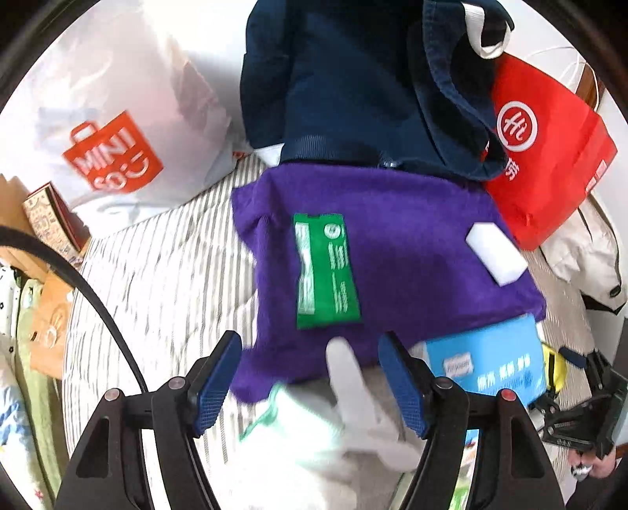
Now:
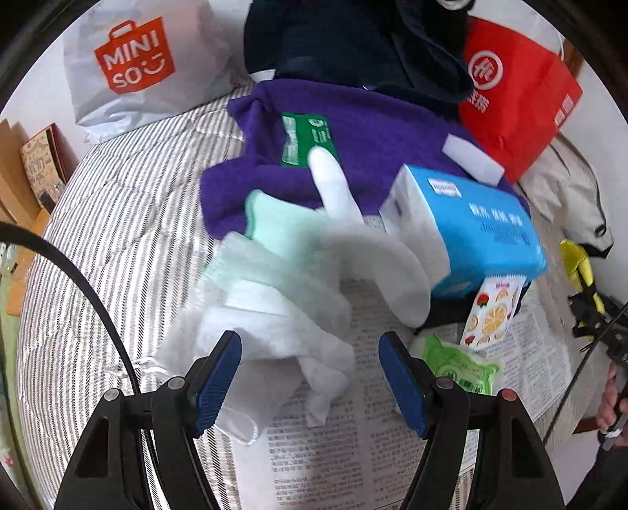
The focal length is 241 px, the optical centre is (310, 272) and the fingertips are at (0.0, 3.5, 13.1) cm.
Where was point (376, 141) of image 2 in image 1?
[397, 250]
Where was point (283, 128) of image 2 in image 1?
[296, 245]
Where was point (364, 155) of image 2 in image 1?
[385, 283]
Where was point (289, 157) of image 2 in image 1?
[304, 302]
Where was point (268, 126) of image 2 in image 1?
[279, 246]
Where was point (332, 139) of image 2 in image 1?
[350, 259]
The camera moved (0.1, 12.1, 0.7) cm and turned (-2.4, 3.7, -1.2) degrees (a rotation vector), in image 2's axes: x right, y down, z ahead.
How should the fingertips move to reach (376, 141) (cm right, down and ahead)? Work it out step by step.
In image 1: (397, 250)
Lens distortion: too large to triangulate
Estimated depth: about 25.2 cm
Right of the camera: about 8.0 cm
Down from the camera: about -15.9 cm
From the fingertips = (right, down, depth) - fingertips = (8.0, -15.9, 25.2) - (0.0, 3.5, 13.1) = (8.0, -19.4, 12.1) cm
Would the fingertips close on that exact spot? no
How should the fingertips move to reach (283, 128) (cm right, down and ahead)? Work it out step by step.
In image 1: (296, 245)
Lens distortion: too large to triangulate
Estimated depth: about 22.7 cm
Right of the camera: about -2.9 cm
Down from the camera: about -15.7 cm
From the fingertips = (right, down, depth) - fingertips = (-2.9, -15.7, 22.7) - (0.0, 3.5, 13.1) = (-2.9, -19.2, 9.6) cm
Would the fingertips close on that exact spot? no
